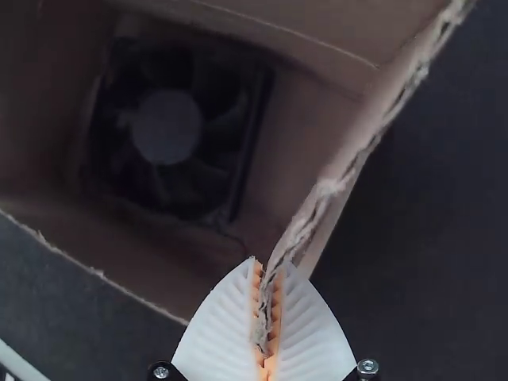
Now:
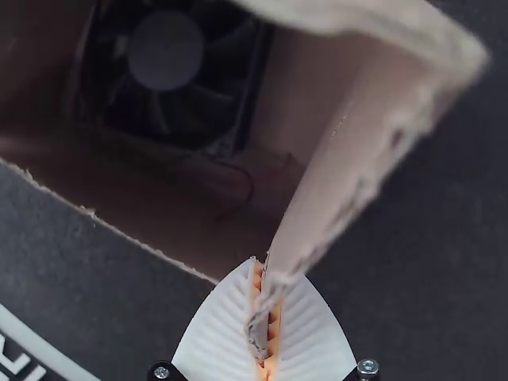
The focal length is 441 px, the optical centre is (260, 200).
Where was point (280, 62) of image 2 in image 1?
[271, 137]
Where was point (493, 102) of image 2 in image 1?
[470, 165]
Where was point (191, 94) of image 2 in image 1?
[190, 168]
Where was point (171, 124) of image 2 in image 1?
[172, 195]
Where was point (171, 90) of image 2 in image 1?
[171, 165]
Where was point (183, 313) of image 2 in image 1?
hidden
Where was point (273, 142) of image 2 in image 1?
[265, 212]
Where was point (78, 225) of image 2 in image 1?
[88, 284]
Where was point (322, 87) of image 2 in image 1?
[310, 160]
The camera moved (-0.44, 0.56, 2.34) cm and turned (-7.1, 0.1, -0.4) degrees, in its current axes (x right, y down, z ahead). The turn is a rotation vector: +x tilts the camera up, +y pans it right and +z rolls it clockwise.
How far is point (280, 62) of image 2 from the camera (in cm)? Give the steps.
In image 1: (271, 137)
Lens distortion: too large to triangulate
Depth by eye ≈ 21.7 cm
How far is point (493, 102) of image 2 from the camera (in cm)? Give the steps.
In image 1: (470, 165)
Lens distortion: too large to triangulate
Depth by eye ≈ 20.3 cm
